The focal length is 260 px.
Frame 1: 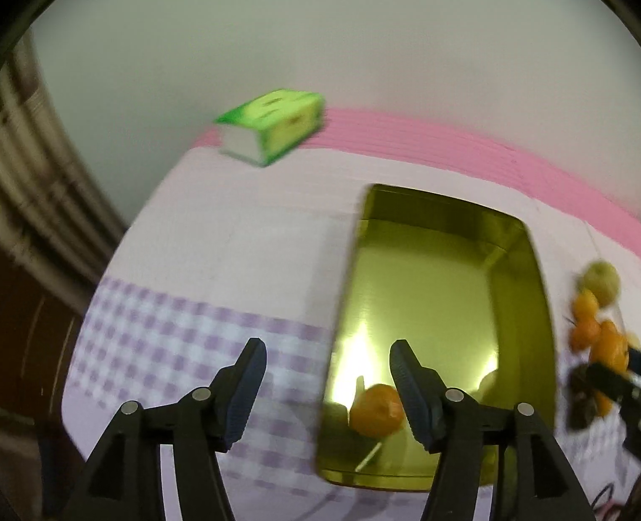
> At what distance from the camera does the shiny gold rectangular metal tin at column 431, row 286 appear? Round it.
9 in
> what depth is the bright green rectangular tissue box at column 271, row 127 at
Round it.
11 in
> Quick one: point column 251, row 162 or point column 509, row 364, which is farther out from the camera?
point column 251, row 162
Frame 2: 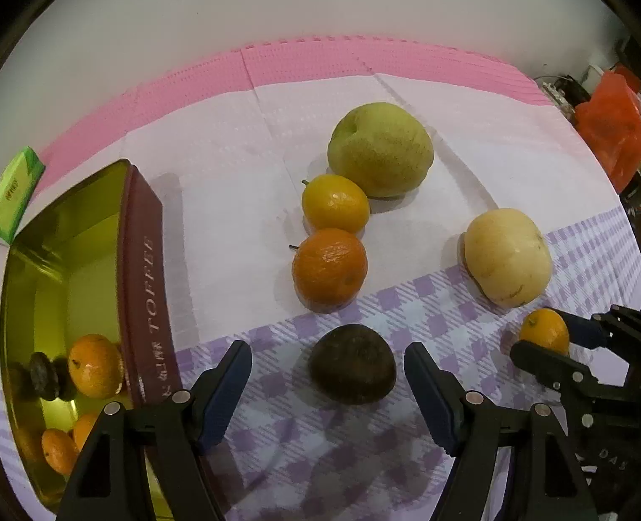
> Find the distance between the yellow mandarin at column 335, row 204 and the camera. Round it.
5 in
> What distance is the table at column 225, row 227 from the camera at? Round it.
6 in
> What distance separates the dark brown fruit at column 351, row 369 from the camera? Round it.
4 in
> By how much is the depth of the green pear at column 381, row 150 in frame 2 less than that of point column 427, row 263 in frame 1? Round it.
4 in
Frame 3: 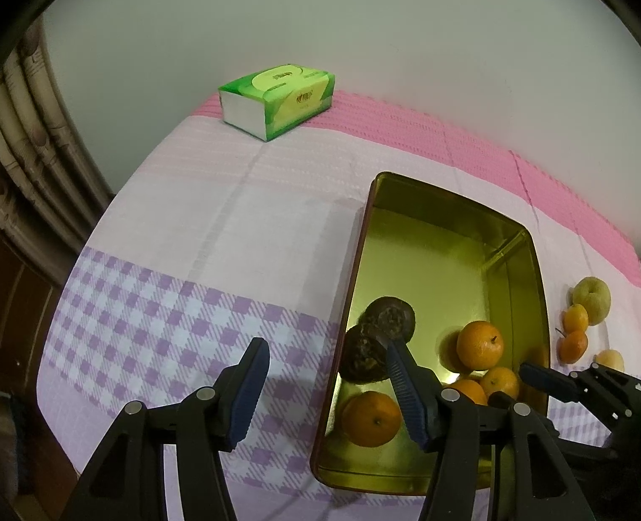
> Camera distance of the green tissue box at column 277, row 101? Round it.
10 in
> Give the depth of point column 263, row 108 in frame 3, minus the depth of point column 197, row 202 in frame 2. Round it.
3 in
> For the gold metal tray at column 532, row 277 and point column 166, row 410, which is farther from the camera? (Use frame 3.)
the gold metal tray at column 532, row 277
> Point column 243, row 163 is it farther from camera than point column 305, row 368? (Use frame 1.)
yes
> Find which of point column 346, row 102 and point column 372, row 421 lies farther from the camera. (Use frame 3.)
point column 346, row 102
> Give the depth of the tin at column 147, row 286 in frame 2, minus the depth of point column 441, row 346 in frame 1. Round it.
-3 in
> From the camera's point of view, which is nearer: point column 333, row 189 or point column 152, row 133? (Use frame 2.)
point column 333, row 189
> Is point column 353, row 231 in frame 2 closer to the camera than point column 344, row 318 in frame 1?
yes
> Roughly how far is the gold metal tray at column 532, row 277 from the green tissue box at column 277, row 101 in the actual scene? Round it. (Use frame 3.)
13 in
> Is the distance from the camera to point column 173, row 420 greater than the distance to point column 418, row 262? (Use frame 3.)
no
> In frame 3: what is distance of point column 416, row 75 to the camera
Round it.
13 in
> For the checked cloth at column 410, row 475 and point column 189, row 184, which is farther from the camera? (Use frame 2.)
point column 189, row 184
